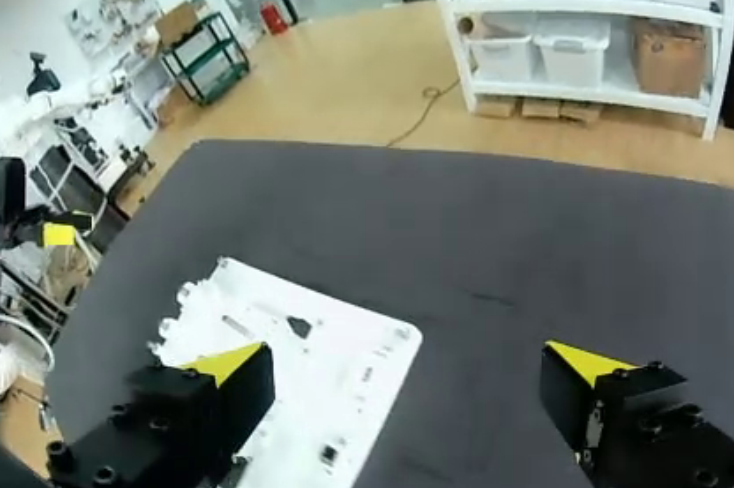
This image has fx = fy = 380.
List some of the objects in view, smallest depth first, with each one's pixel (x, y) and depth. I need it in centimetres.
- cardboard box: [669, 57]; 102.7 cm
- white plastic bin: [574, 50]; 116.9 cm
- white plastic bin: [507, 53]; 131.6 cm
- cardboard box: [588, 113]; 134.0 cm
- cardboard box: [531, 108]; 145.6 cm
- cardboard box: [489, 106]; 153.9 cm
- cardboard box: [173, 25]; 219.7 cm
- green utility cart: [209, 59]; 247.5 cm
- cardboard box: [175, 104]; 281.3 cm
- red container: [272, 16]; 299.4 cm

